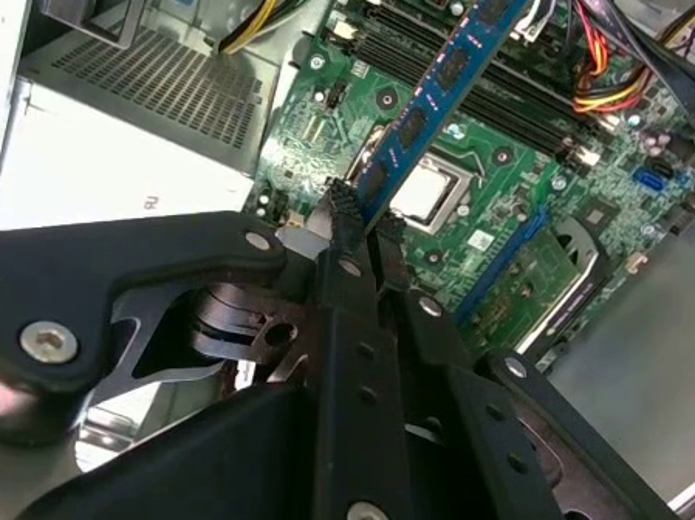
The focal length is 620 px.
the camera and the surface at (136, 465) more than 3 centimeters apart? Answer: Yes.
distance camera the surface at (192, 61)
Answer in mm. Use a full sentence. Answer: The distance between the lens and the surface at (192, 61) is 281 millimeters.
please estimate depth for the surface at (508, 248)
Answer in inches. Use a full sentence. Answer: The surface at (508, 248) sits 14.9 inches from the camera.
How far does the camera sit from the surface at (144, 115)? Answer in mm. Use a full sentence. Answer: The surface at (144, 115) is at a depth of 207 millimeters.
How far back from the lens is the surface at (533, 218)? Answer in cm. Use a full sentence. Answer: The z-distance from the camera to the surface at (533, 218) is 36.8 centimeters.
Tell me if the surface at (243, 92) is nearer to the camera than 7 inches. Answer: No.
